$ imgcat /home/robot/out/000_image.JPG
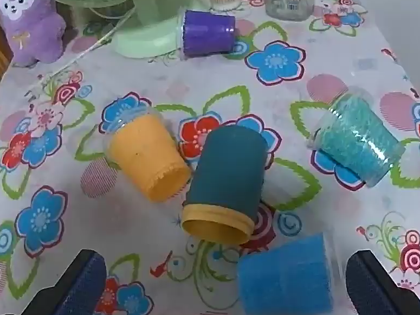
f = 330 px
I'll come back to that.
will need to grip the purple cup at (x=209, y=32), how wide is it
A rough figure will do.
0.07 m
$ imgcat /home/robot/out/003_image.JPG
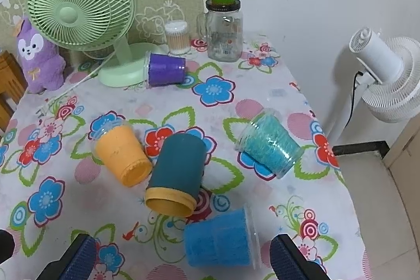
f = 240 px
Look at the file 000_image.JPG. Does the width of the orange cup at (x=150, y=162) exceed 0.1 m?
Nope
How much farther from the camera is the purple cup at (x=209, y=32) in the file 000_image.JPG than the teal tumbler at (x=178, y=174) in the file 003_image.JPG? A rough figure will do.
0.13 m
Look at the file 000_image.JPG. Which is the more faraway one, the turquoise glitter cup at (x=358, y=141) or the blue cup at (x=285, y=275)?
The turquoise glitter cup
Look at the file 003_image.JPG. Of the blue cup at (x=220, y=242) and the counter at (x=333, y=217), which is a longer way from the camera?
The counter
